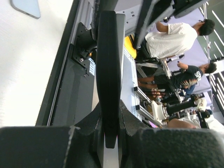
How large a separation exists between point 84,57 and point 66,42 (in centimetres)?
7.6

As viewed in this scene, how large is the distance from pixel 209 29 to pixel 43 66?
2.138 metres

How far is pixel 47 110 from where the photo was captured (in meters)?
0.323

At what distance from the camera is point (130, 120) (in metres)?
0.088

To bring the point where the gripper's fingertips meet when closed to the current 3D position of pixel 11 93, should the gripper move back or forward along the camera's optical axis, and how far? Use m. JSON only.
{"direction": "forward", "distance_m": 0.115}

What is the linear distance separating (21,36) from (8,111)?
0.177 m

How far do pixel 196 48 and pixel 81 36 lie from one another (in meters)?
3.820

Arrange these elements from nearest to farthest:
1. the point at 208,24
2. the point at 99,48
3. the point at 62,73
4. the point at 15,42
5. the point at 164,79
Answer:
the point at 99,48 < the point at 15,42 < the point at 62,73 < the point at 208,24 < the point at 164,79

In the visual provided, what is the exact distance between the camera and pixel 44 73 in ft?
1.127

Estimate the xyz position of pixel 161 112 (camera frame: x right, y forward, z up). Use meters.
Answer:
(0.354, 0.991, -0.190)

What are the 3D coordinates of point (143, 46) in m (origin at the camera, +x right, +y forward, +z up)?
(0.407, 1.853, 0.528)

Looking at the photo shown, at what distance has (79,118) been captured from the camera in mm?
396

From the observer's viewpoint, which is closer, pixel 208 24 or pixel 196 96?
pixel 196 96

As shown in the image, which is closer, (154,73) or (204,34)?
(204,34)

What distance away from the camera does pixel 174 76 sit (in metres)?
2.802

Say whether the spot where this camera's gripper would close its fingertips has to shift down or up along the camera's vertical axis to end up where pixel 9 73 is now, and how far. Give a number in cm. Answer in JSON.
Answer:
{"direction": "up", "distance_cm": 4.4}

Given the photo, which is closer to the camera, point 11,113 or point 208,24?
point 11,113

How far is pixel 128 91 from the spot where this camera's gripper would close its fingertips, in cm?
63.7

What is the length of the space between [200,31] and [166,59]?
5.226ft

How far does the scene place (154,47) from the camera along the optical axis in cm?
194.3

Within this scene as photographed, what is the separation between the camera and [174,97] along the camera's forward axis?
325.1 cm

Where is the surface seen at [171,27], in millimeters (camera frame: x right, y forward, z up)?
(775, 1806, 778)

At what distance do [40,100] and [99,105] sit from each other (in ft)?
0.805

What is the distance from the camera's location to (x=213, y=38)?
11.943 feet

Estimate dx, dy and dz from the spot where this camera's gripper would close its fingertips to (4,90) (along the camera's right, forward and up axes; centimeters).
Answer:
(-20.3, 10.8, 0.9)

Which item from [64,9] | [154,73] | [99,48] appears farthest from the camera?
[154,73]

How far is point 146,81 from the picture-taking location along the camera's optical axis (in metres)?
3.242
